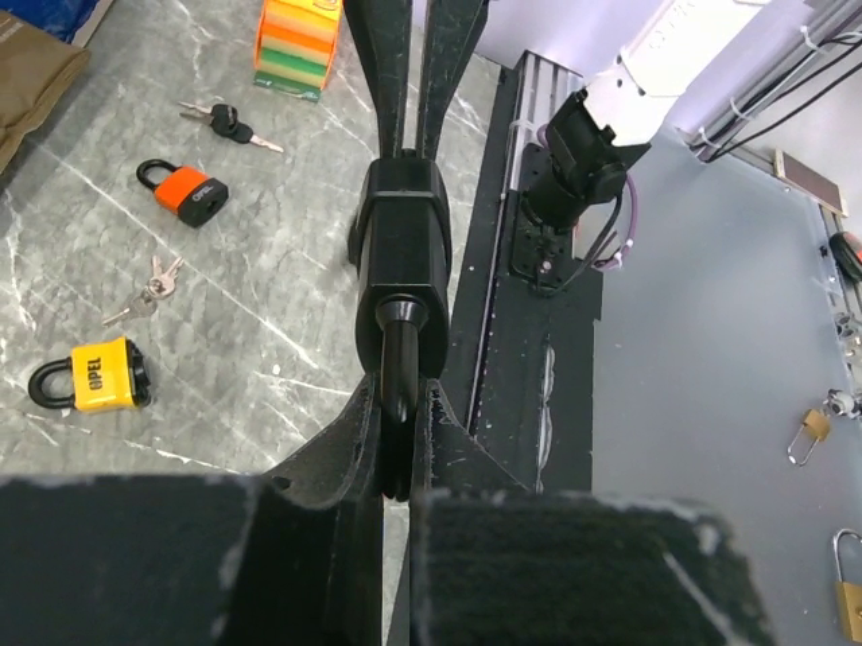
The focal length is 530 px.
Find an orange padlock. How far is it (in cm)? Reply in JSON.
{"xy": [193, 195], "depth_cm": 43.3}
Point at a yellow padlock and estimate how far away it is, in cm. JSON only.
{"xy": [842, 586], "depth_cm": 50.9}
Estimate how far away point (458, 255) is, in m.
0.54
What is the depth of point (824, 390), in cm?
64.5
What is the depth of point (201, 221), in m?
0.45
